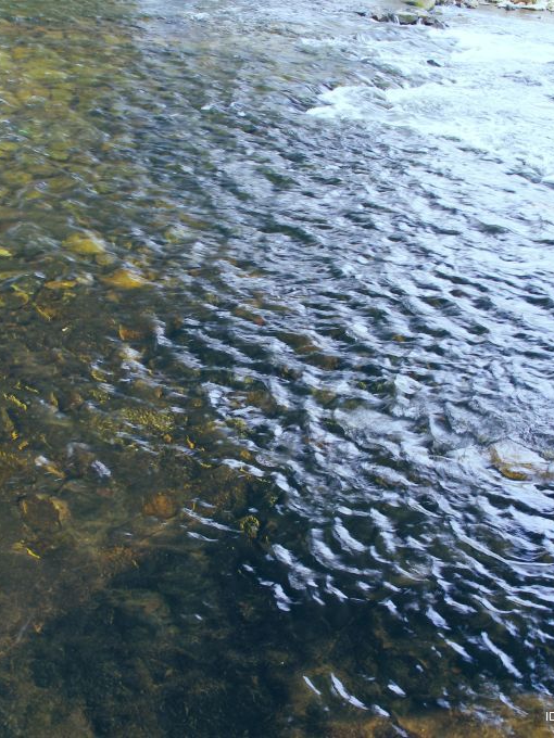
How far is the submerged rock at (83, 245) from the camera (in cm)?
592.2
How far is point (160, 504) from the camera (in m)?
3.676
